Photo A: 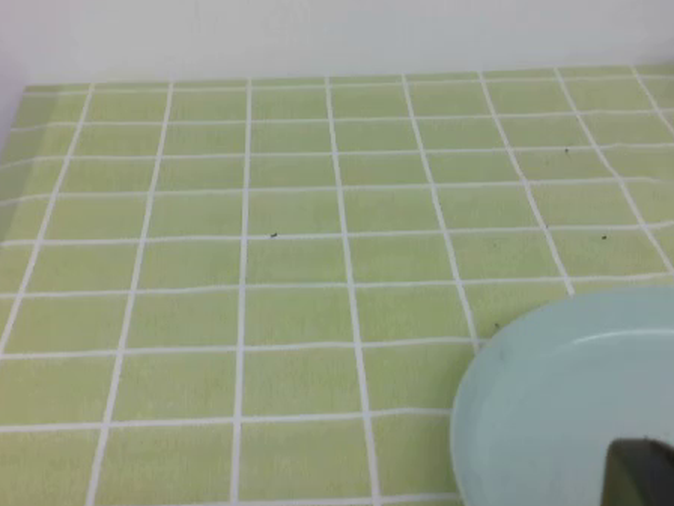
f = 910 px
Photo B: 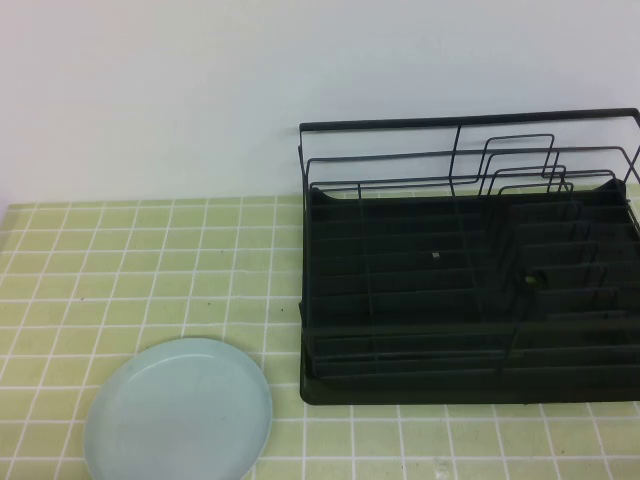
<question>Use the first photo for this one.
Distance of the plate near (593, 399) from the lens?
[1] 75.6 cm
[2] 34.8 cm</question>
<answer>2</answer>
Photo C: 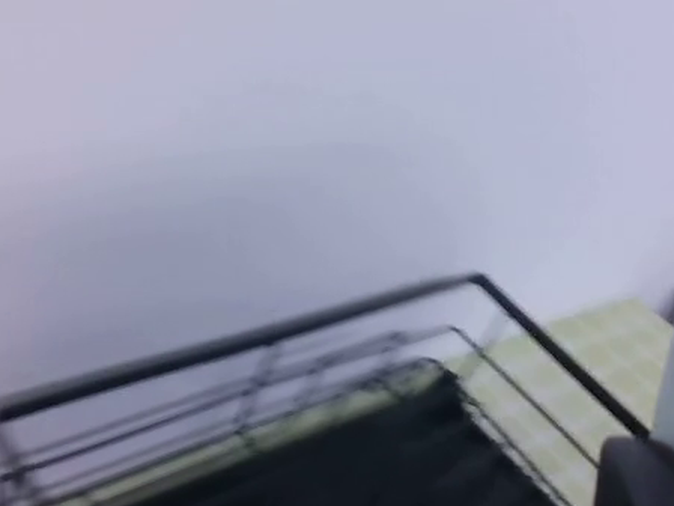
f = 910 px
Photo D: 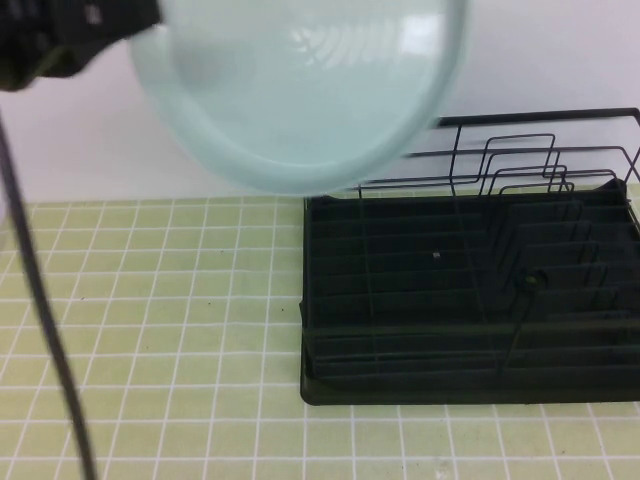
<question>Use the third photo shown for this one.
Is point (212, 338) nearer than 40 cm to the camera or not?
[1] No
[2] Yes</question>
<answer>1</answer>
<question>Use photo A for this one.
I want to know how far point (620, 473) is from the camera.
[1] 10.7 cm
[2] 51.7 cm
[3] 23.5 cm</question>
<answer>1</answer>
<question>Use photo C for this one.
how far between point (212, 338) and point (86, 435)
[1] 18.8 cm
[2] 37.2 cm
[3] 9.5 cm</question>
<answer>3</answer>
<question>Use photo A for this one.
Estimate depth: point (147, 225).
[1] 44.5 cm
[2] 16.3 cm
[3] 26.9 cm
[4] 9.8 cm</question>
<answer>1</answer>
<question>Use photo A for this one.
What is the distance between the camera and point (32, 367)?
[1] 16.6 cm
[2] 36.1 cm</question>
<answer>2</answer>
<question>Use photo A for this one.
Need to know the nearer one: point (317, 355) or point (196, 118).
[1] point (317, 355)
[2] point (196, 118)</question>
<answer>1</answer>
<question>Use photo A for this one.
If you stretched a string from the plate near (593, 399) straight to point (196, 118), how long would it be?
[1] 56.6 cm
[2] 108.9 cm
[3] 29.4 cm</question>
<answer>3</answer>
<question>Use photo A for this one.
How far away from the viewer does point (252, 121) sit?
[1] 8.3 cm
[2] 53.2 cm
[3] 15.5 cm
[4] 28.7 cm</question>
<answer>2</answer>
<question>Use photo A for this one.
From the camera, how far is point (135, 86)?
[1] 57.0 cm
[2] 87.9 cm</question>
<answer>1</answer>
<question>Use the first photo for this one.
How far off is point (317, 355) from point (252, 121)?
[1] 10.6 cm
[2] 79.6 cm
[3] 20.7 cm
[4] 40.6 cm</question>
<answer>3</answer>
